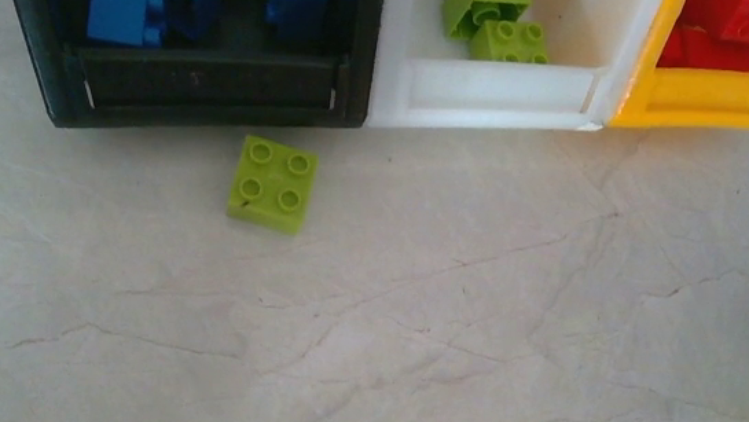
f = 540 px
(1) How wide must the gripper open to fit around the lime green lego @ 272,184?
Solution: 3.1 centimetres
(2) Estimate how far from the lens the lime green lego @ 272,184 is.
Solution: 22.3 centimetres
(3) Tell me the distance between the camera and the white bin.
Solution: 24.7 centimetres
